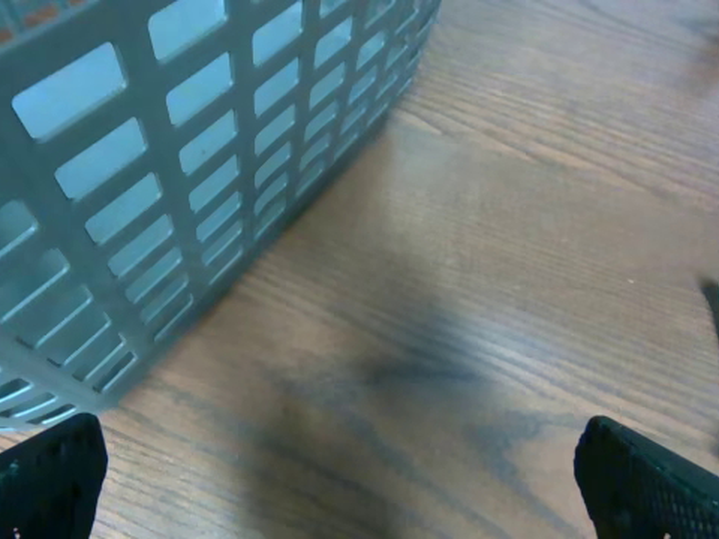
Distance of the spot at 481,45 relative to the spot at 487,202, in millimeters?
approx. 176 mm
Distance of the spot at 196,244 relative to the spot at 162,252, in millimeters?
approx. 23 mm
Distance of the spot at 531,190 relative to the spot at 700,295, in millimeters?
approx. 125 mm
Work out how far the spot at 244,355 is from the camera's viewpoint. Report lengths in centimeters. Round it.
approx. 26 cm
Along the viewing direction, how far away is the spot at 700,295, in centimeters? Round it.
approx. 32 cm
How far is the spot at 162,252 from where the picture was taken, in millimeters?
approx. 178 mm
